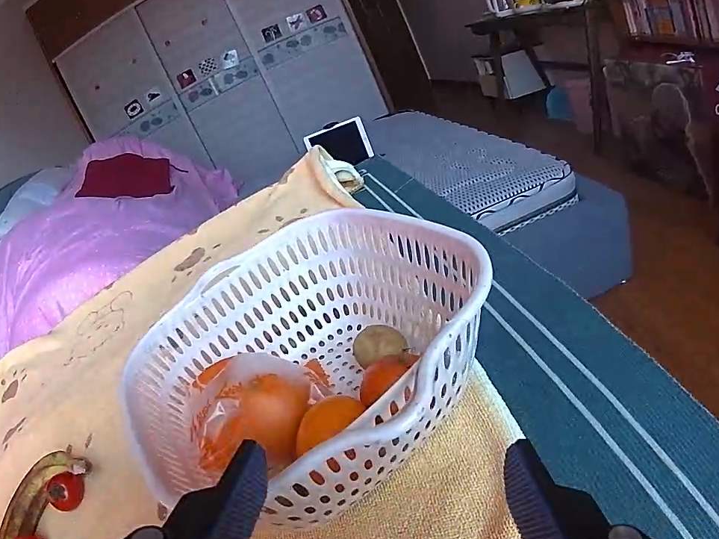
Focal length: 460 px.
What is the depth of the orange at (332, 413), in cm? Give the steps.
Physical size ≈ 3.1 cm
Opposite edges: (295, 437), (356, 399)
Size in the image = √((356 − 295)² + (437 − 399)²) = 72 px
Depth = focal length × physical size / size in the image = 460 × 3.1 / 72 = 19.8 cm
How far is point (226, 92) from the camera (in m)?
3.223
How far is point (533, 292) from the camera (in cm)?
27.0
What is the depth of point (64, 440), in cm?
32.8
